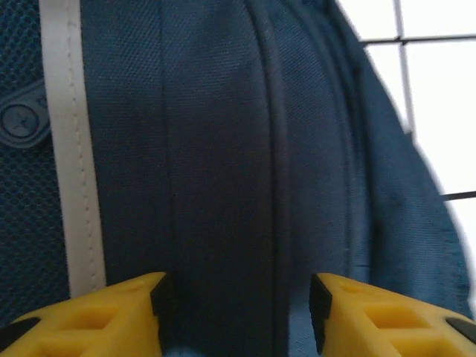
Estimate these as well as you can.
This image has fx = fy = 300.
how far left or right do the fingers have to go to be in line with the student bag at (223, 163)
Answer in centimeters. Digits only. Count right as positive.
-0.6
find the forward offset of the student bag at (223, 163) from the fingertips along the approach axis
Answer in centimeters. Digits only.
2.1
